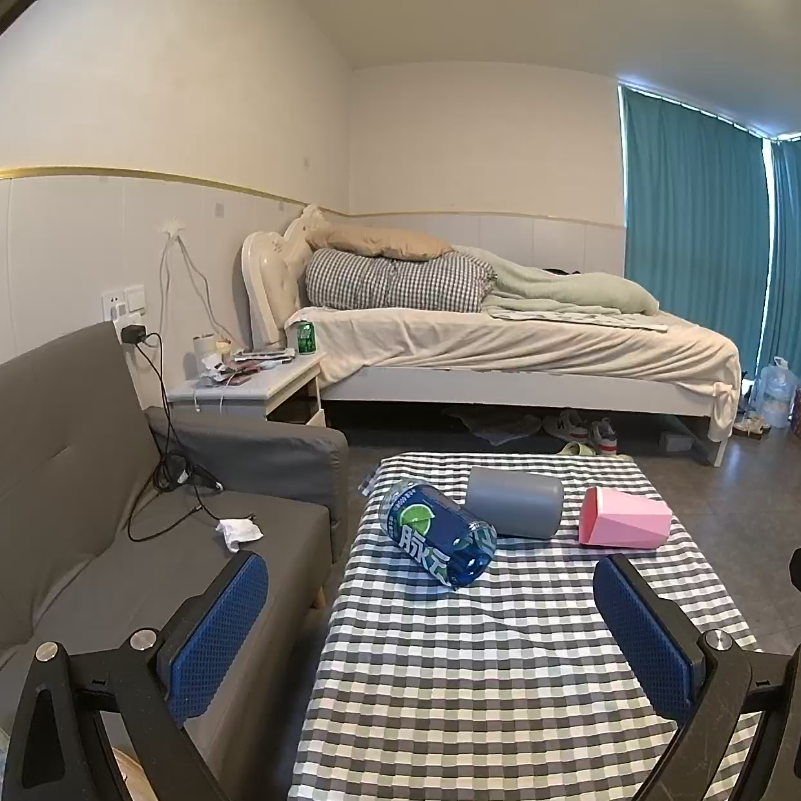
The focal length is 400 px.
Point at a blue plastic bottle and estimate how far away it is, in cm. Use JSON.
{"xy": [437, 533], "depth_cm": 34.7}
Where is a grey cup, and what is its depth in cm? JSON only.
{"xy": [515, 502], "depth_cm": 40.1}
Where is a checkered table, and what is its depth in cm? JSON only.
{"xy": [476, 679], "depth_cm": 26.7}
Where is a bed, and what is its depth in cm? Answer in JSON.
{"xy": [508, 349], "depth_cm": 145.9}
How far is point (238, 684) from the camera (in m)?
0.432
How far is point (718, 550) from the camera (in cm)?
105.1
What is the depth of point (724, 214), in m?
2.229
